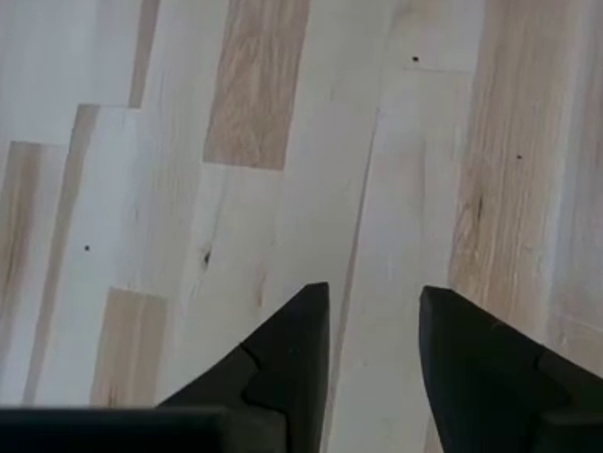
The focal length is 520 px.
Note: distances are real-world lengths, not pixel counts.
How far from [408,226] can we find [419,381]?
0.070 metres

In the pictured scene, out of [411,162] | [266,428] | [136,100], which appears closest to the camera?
[266,428]

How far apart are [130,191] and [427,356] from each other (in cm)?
23.1

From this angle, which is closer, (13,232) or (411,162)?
(411,162)

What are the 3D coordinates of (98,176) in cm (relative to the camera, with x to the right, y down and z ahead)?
(-11.4, -2.8, 29.8)

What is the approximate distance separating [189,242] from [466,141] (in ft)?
0.487

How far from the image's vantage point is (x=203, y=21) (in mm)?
284

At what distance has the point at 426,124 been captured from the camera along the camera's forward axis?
0.793 feet

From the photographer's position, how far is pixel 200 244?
27.4cm

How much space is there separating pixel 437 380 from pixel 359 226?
159 mm

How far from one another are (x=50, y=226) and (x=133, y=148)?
69 millimetres

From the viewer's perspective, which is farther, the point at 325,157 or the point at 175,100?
the point at 175,100

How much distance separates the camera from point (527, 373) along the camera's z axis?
6.6cm

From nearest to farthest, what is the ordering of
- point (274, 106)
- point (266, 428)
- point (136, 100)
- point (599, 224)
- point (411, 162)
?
point (266, 428), point (599, 224), point (411, 162), point (274, 106), point (136, 100)

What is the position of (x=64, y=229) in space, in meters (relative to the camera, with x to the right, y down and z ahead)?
(-0.135, 0.002, 0.302)

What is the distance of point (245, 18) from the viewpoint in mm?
276

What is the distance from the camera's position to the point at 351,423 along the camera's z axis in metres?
0.242

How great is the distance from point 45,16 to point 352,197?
0.737 ft

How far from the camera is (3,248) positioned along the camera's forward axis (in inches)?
12.39

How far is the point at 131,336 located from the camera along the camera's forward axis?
28.2cm

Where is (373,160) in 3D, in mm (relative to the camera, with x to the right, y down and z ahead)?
(35, -32, 248)

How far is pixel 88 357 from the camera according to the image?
0.290m

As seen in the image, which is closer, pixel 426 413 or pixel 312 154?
pixel 426 413
